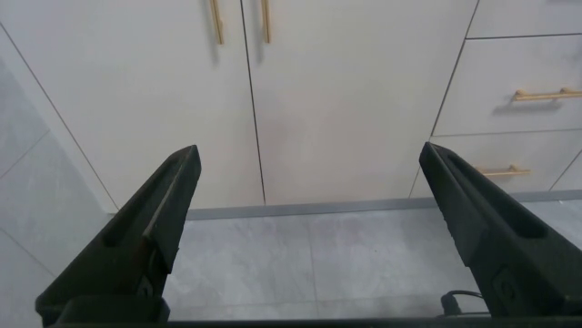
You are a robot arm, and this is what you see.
Between the double cabinet doors seen at [245, 100] and the spot at pixel [346, 293], the one more in the foreground is the double cabinet doors seen at [245, 100].
The direct distance between the double cabinet doors seen at [245, 100] and the spot at pixel [355, 17] works out to 0.260 m.
The distance from the spot at pixel [223, 147] to the spot at pixel [574, 281] is 0.667 m.
Checking the spot at pixel [88, 259] against the spot at pixel [445, 44], the one with less depth is the spot at pixel [88, 259].
The z-distance from the camera to the spot at pixel [355, 17] is 0.515 m.
Of the spot at pixel [66, 133] and the spot at pixel [574, 281], the lower depth value goes to the spot at pixel [574, 281].
